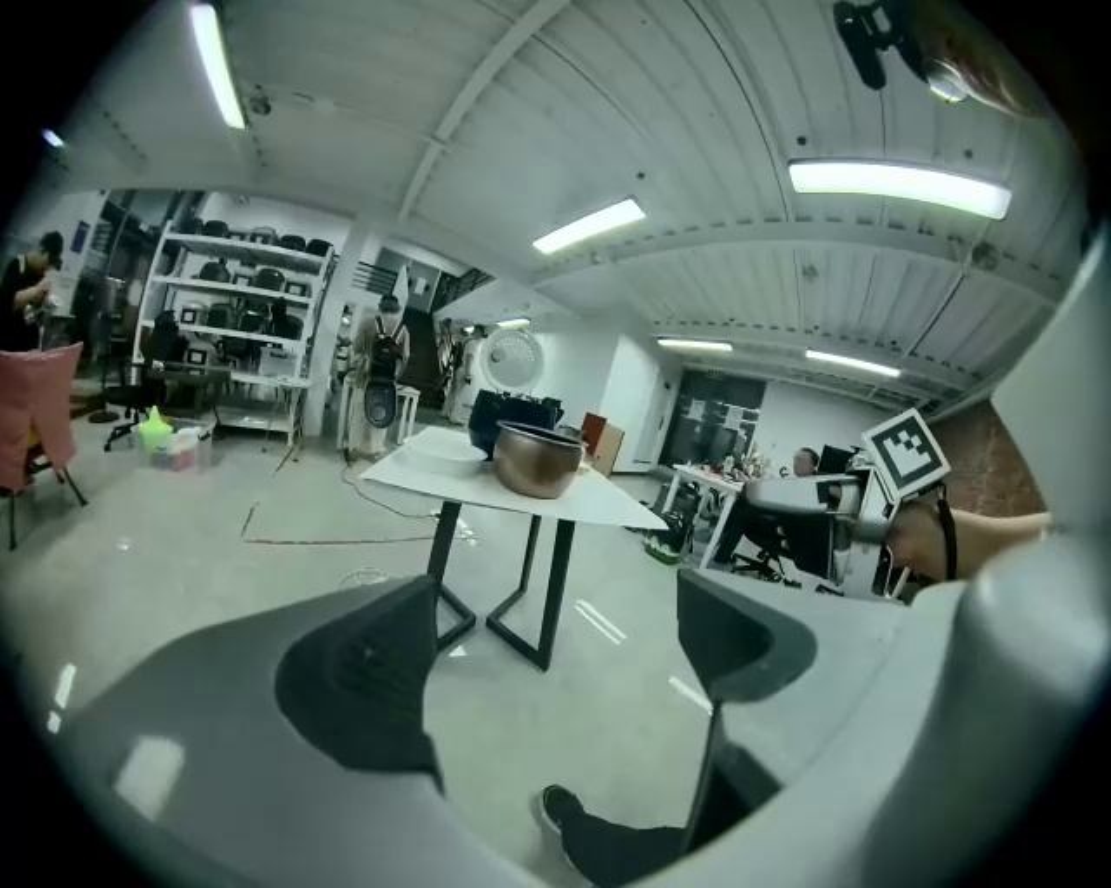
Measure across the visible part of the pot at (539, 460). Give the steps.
Real span ≈ 18.8 cm
Edge pixels: (494, 454), (576, 470)
Span in the image = √((576 − 494)² + (470 − 454)²) = 84 px
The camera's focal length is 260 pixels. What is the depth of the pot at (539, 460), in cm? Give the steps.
Distance = focal length × real span ÷ span in the image = 260 × 18.8 ÷ 84 = 58.2 cm
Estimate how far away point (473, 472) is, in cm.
61.6
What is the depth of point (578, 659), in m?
0.909
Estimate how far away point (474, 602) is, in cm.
108.6
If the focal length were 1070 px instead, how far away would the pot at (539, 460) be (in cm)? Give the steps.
Distance = focal length × real span ÷ span in the image = 1070 × 18.8 ÷ 84 = 239.5 cm
